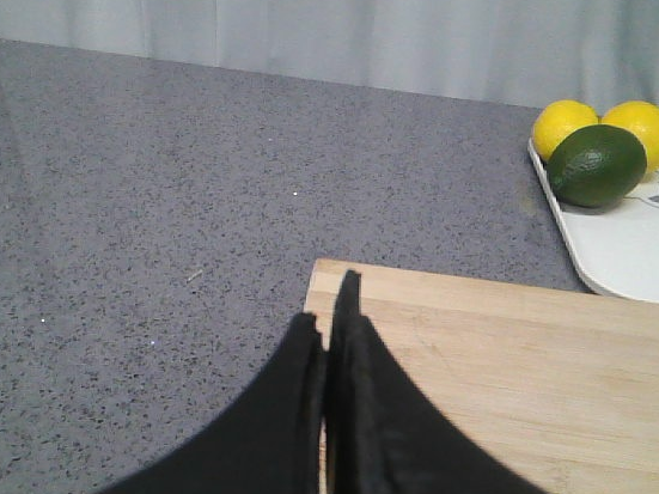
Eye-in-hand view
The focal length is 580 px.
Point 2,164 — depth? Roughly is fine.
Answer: about 486mm
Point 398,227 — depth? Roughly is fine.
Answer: about 454mm
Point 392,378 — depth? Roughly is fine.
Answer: about 94mm
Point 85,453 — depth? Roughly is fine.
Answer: about 276mm
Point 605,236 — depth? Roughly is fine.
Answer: about 465mm
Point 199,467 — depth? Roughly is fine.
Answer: about 66mm
